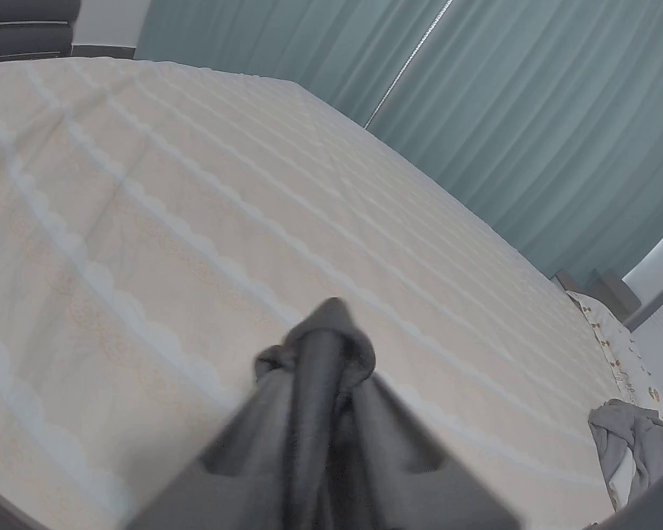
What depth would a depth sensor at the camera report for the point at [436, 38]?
Approximately 88.0 centimetres
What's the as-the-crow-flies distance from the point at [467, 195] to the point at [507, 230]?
Approximately 27.8 centimetres
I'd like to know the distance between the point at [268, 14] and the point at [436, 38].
Approximately 80.5 centimetres
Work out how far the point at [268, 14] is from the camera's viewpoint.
Approximately 98.3 centimetres
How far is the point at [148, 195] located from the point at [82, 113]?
Approximately 15.2 centimetres
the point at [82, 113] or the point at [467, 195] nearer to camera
The point at [82, 113]
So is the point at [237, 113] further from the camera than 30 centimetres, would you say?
Yes
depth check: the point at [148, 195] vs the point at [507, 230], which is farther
The point at [507, 230]
